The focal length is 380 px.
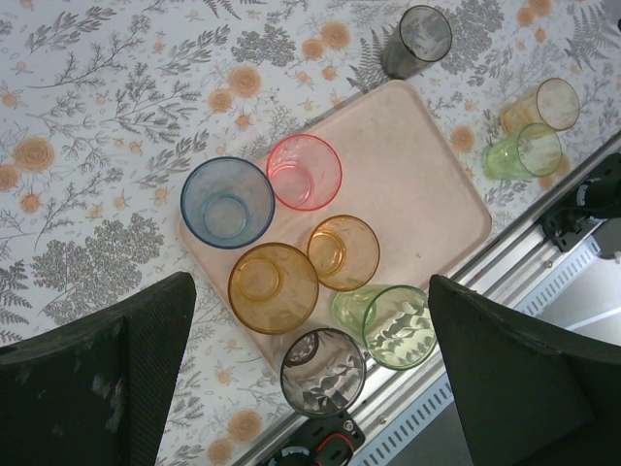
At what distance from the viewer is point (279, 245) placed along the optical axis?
0.348m

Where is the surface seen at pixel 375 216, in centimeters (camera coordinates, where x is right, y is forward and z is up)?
(9.5, 52.1, 2.4)

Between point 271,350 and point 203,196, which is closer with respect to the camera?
point 203,196

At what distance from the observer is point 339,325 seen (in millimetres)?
495

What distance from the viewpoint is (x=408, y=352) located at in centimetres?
37.7

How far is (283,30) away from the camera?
0.508 metres

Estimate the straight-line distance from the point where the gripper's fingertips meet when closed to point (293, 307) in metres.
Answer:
0.215

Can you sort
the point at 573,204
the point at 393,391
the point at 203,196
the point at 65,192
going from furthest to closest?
the point at 573,204, the point at 393,391, the point at 65,192, the point at 203,196

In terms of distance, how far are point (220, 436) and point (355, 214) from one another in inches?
12.93

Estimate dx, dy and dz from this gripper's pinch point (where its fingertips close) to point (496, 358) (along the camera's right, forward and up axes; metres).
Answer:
(0.046, -0.055, -0.012)

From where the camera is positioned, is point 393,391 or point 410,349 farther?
point 393,391

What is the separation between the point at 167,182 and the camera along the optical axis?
46.3 centimetres

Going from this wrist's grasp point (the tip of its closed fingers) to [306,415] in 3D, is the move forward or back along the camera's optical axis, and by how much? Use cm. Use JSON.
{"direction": "forward", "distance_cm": 19.4}

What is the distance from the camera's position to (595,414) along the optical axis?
62 millimetres

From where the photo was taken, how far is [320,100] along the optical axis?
515 mm

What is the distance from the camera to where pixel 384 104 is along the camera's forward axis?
0.533 m

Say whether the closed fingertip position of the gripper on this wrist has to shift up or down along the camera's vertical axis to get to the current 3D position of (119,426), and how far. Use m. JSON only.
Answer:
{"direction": "down", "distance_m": 0.028}

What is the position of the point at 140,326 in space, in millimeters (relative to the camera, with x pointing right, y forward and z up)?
(-45, 102, -25)

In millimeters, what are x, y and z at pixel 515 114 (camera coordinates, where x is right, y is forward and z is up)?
(304, 548, 174)

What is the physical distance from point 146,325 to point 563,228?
658 mm

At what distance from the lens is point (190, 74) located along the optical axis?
47.6cm

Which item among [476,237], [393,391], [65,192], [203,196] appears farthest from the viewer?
[476,237]

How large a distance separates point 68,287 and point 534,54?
0.748 metres

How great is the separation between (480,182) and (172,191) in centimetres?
43.9

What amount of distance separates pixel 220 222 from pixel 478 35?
487 mm

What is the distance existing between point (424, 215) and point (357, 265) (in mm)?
146

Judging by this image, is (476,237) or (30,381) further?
(476,237)
